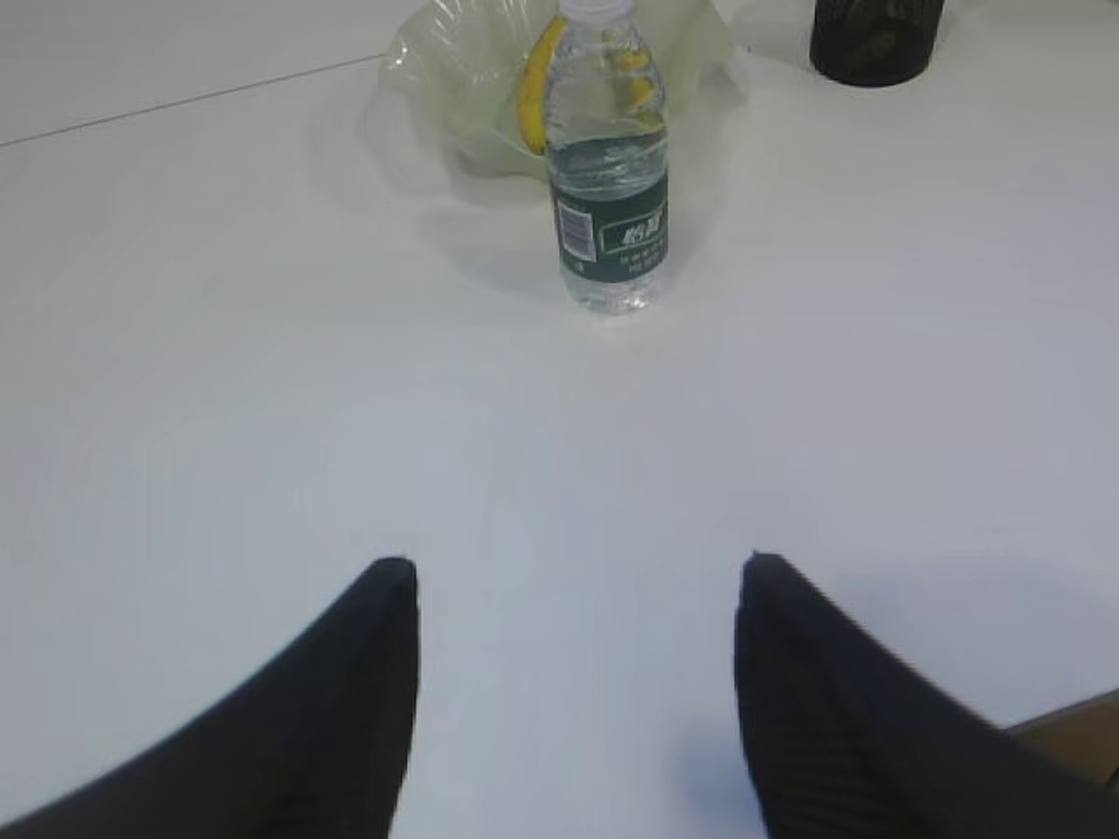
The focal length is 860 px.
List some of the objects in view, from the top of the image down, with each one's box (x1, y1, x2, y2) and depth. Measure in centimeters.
- clear plastic water bottle: [546, 0, 668, 315], 39.1 cm
- translucent plastic bag: [381, 0, 734, 178], 60.0 cm
- black cylindrical container: [810, 0, 944, 87], 55.5 cm
- yellow banana: [516, 16, 566, 154], 51.9 cm

